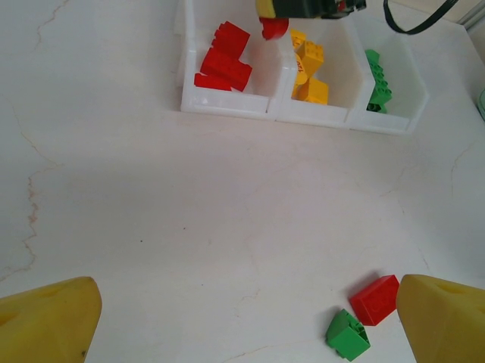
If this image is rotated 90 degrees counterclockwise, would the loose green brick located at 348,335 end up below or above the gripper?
above

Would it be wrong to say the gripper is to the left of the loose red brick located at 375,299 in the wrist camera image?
no

